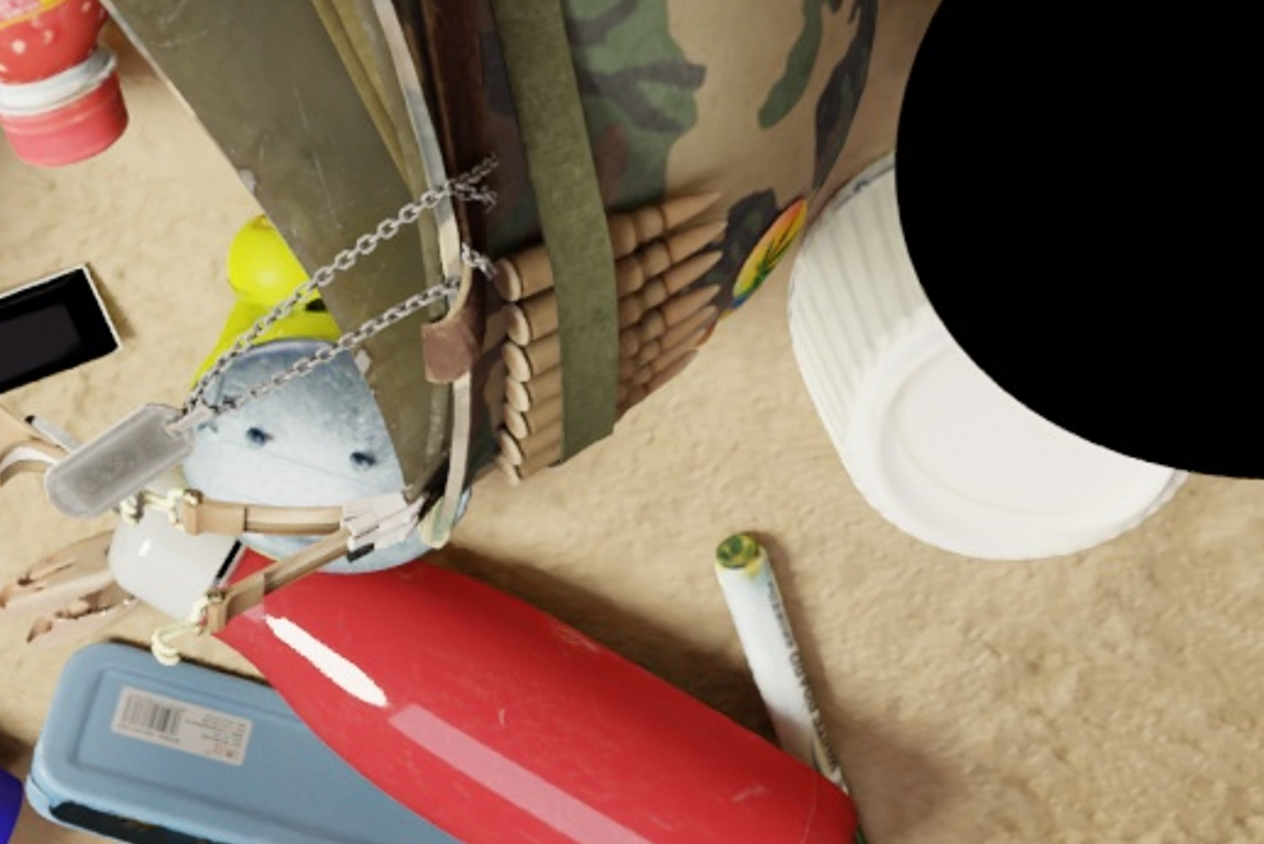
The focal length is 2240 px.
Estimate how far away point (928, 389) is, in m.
0.551
